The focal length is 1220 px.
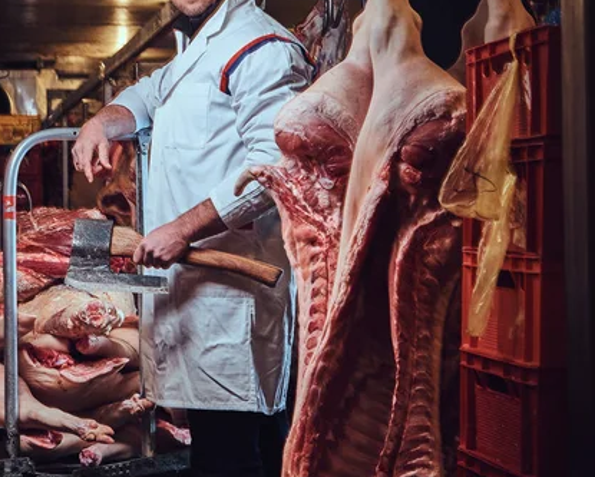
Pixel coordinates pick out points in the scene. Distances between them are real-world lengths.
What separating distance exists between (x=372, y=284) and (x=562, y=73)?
1.13 metres

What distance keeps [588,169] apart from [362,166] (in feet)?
3.69

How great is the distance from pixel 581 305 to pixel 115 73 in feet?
24.6

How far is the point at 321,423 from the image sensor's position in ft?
10.7

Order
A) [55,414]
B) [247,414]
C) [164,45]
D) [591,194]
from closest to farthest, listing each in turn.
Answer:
[591,194], [247,414], [55,414], [164,45]

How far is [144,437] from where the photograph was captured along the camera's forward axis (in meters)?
4.91

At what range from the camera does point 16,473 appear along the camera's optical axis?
447 cm

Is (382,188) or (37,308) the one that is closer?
(382,188)

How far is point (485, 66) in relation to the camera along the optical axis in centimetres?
276

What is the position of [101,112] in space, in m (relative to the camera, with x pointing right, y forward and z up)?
(-0.76, 4.72, 0.49)

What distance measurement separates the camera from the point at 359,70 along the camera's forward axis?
3.37 metres

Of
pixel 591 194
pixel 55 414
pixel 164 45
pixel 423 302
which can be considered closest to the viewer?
pixel 591 194

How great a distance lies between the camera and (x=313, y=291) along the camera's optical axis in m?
3.47

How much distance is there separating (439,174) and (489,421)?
0.67 m

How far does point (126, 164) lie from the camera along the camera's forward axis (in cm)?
869

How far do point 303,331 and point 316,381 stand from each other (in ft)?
0.88

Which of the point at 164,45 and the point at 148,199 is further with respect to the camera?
the point at 164,45

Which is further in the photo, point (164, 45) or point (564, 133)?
point (164, 45)

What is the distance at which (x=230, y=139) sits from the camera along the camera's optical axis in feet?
13.6

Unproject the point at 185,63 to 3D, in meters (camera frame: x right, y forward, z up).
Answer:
(-0.39, 4.24, 0.61)

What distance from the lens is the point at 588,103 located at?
2.16m

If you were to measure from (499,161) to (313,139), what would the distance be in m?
0.91

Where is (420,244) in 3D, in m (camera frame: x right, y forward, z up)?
(0.31, 3.07, -0.01)
